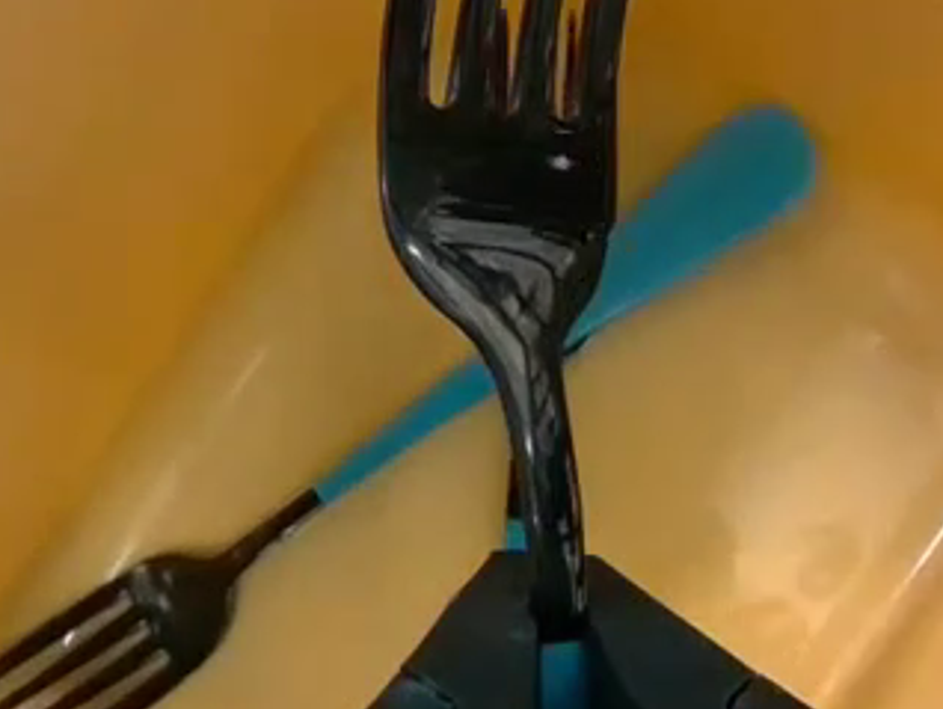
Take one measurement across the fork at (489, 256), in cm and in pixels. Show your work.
Real size ≈ 2.0 cm
Opposite edges: (395, 248), (599, 266)
Apparent size = √((599 - 395)² + (266 - 248)²) = 205 px
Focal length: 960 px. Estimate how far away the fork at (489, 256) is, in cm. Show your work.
Depth = focal length · real size / apparent size = 960 · 2.0 / 205 = 9.4 cm
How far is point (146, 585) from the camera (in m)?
0.16
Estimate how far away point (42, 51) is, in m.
0.10
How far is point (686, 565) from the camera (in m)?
0.16
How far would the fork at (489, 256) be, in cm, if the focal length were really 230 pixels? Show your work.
Depth = focal length · real size / apparent size = 230 · 2.0 / 205 = 2.2 cm
